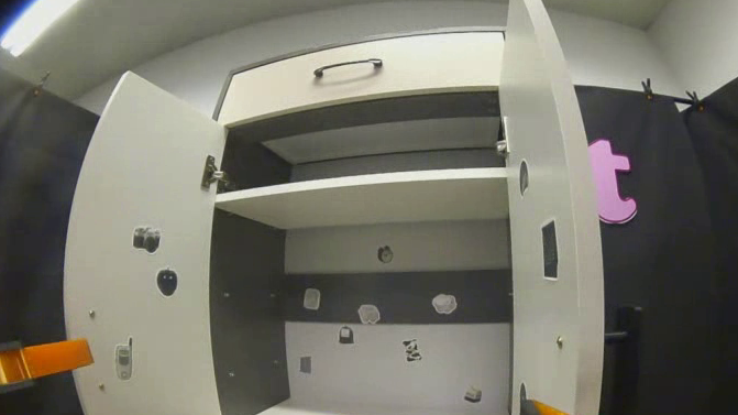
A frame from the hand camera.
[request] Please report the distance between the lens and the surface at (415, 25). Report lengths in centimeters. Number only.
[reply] 138.1
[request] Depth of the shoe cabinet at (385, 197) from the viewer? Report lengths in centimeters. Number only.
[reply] 55.3
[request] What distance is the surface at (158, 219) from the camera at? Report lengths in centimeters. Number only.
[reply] 45.5
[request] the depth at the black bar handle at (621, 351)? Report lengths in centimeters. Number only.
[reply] 65.3
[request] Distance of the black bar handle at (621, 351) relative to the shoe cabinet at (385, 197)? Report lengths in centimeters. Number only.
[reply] 74.8
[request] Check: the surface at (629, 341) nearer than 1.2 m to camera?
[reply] Yes
